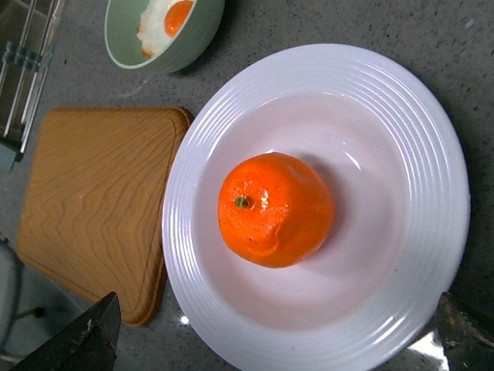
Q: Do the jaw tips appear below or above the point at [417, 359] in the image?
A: Above.
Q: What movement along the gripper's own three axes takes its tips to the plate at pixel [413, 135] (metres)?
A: 0.086 m right; 0.003 m up; 0.127 m forward.
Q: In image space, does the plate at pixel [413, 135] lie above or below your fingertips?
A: Above.
